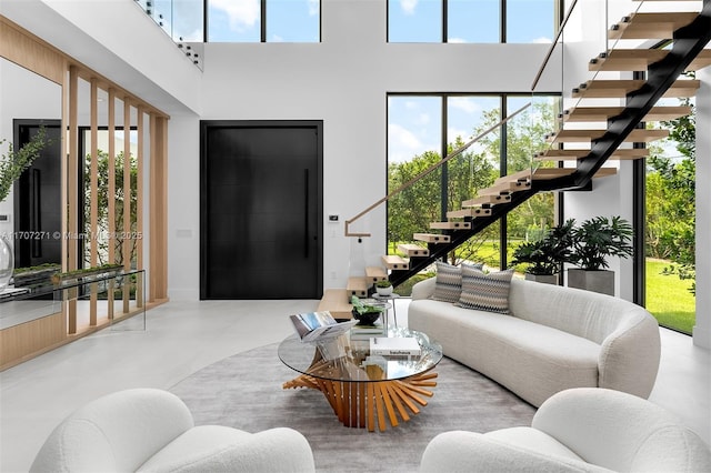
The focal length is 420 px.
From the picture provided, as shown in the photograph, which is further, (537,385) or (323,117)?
(323,117)

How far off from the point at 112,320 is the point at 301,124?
3.81 meters

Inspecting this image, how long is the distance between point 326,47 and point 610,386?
6001 mm

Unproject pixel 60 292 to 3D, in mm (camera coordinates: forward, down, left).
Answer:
(3822, 515, 2710)

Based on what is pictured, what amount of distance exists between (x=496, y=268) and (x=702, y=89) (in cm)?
353

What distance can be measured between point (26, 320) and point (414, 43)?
243 inches

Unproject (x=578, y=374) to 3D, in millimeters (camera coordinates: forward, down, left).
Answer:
(2549, 847, -1365)

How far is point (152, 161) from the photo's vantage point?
6.24 metres

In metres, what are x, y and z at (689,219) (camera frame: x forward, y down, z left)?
(4.60, -0.19, -3.69)

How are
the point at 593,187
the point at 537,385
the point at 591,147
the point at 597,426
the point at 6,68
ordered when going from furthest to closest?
the point at 593,187 → the point at 591,147 → the point at 6,68 → the point at 537,385 → the point at 597,426

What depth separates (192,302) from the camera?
21.1ft

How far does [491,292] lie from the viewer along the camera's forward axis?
3.84 metres

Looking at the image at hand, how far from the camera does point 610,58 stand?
3910 millimetres

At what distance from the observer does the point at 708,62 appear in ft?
13.0

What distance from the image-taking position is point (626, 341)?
2.45 meters

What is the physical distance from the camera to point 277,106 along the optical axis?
659cm

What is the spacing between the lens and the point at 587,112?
14.8 ft

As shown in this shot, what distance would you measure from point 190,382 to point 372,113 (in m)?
4.85

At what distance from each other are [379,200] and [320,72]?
2.24 m

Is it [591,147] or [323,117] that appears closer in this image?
[591,147]

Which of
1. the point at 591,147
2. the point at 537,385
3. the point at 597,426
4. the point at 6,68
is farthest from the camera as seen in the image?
the point at 591,147

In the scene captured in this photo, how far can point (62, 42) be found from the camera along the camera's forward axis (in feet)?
13.2

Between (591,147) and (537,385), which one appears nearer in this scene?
(537,385)
